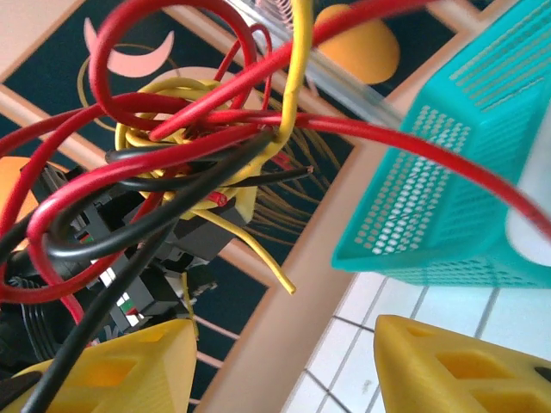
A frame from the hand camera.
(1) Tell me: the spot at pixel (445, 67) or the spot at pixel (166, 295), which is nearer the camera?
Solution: spot at pixel (166, 295)
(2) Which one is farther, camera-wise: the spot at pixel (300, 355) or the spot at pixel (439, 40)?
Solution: spot at pixel (300, 355)
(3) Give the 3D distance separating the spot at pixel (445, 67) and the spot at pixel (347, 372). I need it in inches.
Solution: 17.9
